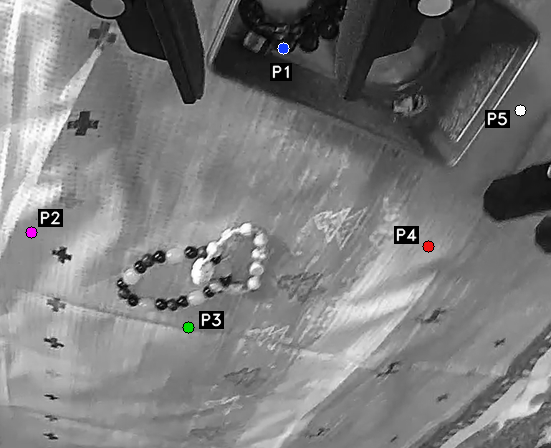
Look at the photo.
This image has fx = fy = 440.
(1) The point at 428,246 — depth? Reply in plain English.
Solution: It's 34.0 cm away.
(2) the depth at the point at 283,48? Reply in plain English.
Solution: 22.4 cm.
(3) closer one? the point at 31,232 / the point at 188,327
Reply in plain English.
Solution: That would be the point at 31,232.
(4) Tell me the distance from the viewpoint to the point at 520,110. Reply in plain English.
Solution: Its depth is about 26.9 cm.
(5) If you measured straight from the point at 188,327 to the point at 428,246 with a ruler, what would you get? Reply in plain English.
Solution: Roughly 21.3 cm.
